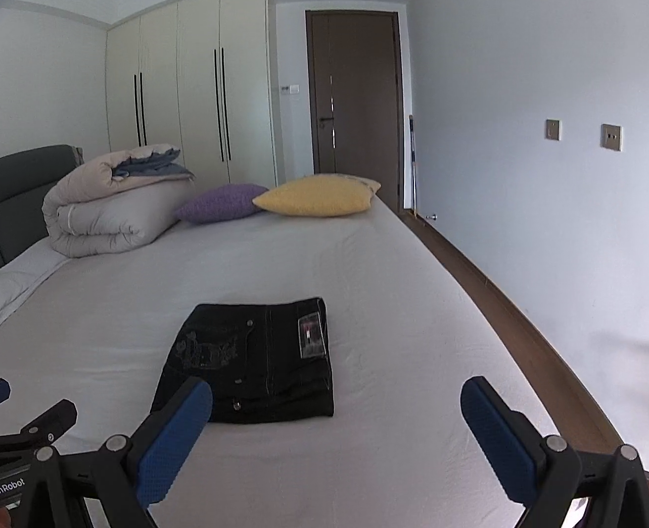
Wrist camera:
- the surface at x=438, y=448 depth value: 28.0 cm
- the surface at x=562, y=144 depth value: 94.4 cm
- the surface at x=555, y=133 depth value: 97.3 cm
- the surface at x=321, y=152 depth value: 303.3 cm
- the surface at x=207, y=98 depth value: 221.9 cm
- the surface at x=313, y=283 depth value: 65.0 cm
